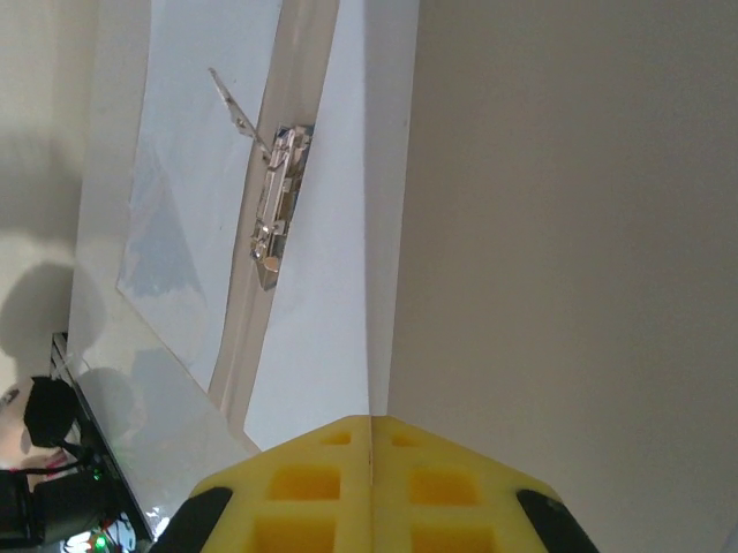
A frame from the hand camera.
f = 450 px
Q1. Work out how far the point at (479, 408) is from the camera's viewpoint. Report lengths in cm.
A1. 17.5 cm.

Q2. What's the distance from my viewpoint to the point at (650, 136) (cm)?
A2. 13.4 cm.

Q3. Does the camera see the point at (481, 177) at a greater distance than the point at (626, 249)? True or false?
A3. True.

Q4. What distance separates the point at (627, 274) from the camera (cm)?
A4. 13.9 cm.

